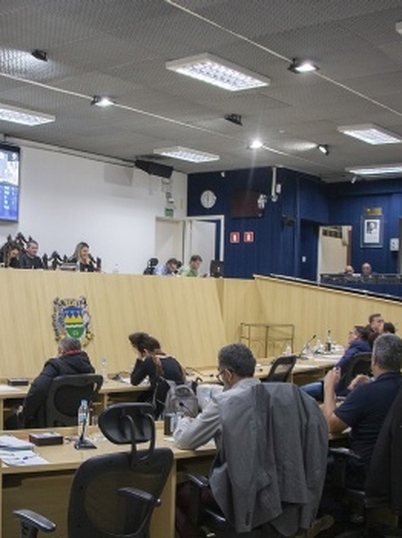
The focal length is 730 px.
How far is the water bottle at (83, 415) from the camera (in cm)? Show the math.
Edge pixels: (83, 399), (83, 436)
True size ~ 22.1 cm
Size in the image = 436 - 399 = 37 px
Depth = focal length * true size / size in the image = 730 * 22.1 / 37 = 436.0 cm
